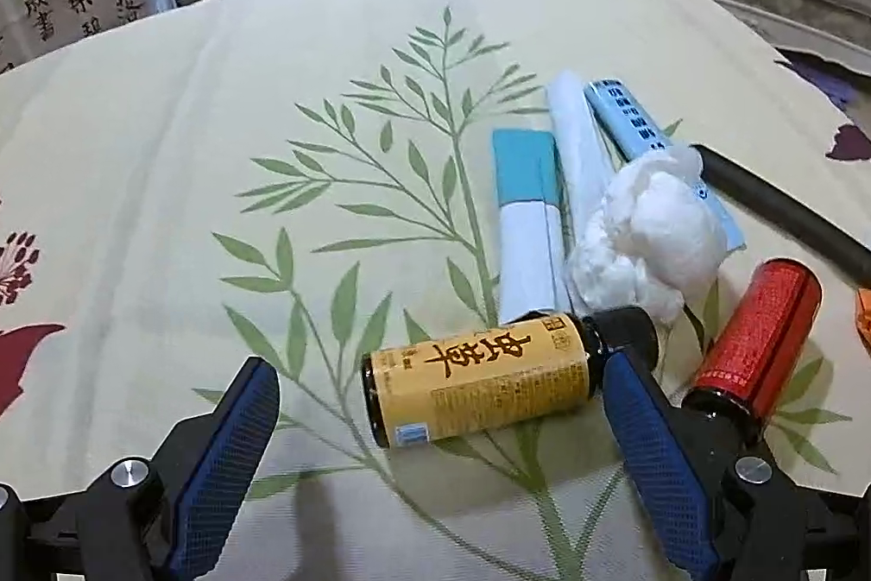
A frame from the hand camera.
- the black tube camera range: 16cm
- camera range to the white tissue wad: 13cm
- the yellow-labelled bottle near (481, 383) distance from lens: 11cm
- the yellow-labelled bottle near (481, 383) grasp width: 2cm
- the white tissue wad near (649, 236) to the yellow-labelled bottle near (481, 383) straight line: 6cm
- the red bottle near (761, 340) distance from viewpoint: 11cm
